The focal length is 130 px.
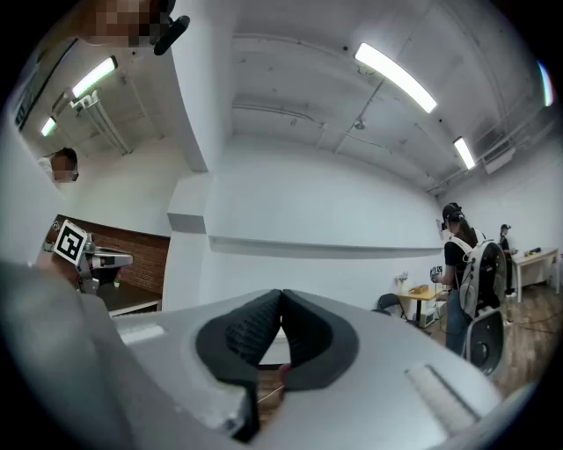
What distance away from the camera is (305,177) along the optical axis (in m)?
1.764

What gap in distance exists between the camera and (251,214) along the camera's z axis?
143.7cm

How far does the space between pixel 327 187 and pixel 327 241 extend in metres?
0.774

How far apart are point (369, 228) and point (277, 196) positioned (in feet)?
4.449

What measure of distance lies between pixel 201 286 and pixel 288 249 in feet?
3.324

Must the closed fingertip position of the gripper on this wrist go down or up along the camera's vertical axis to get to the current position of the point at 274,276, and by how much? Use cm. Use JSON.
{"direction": "down", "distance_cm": 54.1}

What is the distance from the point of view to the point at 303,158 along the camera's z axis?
1888 millimetres

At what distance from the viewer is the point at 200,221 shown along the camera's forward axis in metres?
1.172

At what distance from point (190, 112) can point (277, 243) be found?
1509mm

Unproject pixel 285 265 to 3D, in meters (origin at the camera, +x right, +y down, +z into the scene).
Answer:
(0.029, 0.487, 1.483)

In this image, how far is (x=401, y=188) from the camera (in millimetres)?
2262

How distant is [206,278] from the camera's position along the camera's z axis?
1.234 metres

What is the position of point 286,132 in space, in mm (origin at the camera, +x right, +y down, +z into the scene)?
(53, -1426, 1830)

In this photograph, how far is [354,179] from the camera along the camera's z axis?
1972 millimetres

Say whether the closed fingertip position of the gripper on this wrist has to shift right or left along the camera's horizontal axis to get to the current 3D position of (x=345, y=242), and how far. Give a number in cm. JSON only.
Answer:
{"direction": "right", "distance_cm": 78.0}

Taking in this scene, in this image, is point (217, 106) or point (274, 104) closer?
point (217, 106)

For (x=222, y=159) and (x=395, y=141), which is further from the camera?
(x=395, y=141)

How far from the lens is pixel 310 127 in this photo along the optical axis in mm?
1728

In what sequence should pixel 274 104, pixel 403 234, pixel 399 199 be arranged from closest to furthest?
1. pixel 274 104
2. pixel 403 234
3. pixel 399 199

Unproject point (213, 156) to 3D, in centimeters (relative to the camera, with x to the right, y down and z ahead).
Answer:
(-81.5, -79.3, 135.3)

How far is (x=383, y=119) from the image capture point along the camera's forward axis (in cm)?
152.9

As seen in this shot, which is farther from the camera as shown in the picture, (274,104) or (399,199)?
(399,199)

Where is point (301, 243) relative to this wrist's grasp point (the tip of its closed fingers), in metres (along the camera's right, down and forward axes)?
(0.209, 0.161, 1.332)

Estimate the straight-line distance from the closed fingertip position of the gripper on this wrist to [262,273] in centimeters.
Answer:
141.7

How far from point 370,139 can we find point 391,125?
0.460 metres

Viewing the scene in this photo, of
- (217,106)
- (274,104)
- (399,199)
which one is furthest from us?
(399,199)

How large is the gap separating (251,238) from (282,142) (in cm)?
159.3
